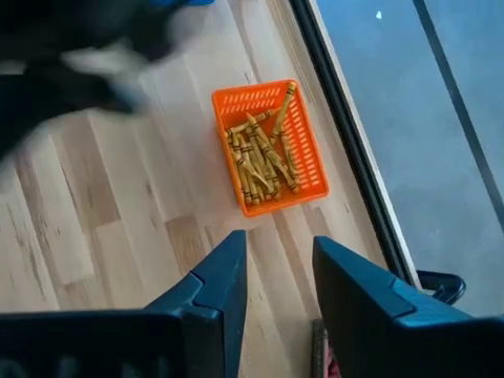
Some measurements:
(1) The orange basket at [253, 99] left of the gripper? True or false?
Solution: True
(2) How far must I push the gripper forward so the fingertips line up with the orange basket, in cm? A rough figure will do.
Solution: Estimated 35 centimetres.
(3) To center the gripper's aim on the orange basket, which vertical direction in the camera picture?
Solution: Nudge it up.
